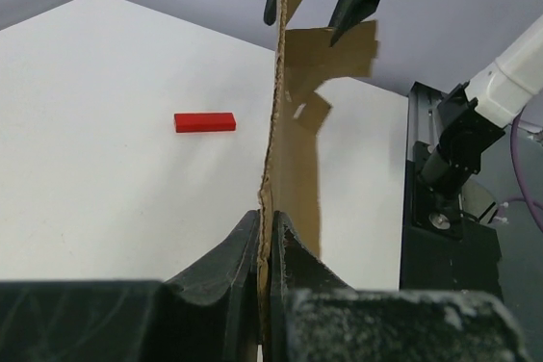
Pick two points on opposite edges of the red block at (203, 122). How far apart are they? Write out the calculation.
True size ≈ 8.6 cm
Edge pixels: (174, 122), (235, 122)
Apparent size = 235 − 174 = 61 px
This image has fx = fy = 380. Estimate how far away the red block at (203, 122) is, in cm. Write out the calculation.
Depth = focal length × true size ÷ apparent size = 380 × 8.6 ÷ 61 = 53.6 cm
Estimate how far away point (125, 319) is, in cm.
3.2
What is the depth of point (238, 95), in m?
0.633
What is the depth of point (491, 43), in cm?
69.3
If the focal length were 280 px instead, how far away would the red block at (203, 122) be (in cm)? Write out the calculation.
Depth = focal length × true size ÷ apparent size = 280 × 8.6 ÷ 61 = 39.5 cm
